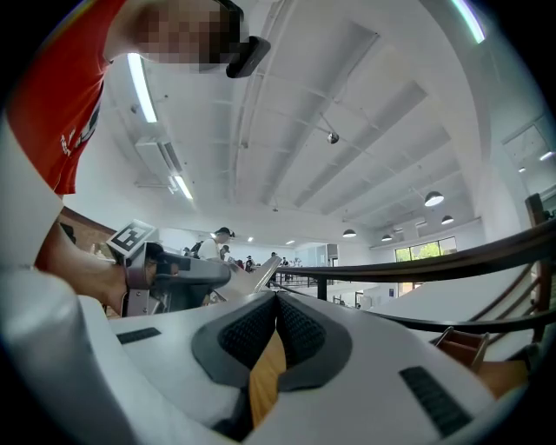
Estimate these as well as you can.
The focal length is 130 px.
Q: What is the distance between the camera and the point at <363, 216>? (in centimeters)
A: 560.1 centimeters
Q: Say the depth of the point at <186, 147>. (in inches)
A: 96.1 inches
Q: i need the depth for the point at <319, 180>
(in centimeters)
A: 406.0 centimeters
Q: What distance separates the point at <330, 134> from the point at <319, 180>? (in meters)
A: 2.381 meters
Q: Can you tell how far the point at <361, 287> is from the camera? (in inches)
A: 243.6 inches
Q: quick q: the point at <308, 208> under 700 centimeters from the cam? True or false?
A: true
